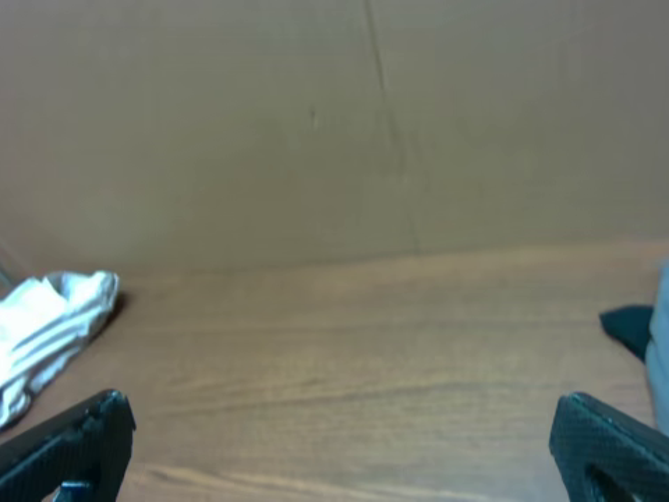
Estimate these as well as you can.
1. Depth estimate for the plain brown wall at (360,126), please. Give it in centimetres. Round it.
Approximately 60 cm.
2. Does the spot at (506,381) appear closer to the camera than the spot at (547,115) in this picture?
Yes.
3. For this image, is the spot at (605,382) less than 80 cm away from the camera?
Yes.
4. Is it more than 100 cm from the camera to the spot at (99,87)?
No.
5. Quick one: depth of the spot at (197,311) in centimetres? Round it.
Approximately 72 cm.
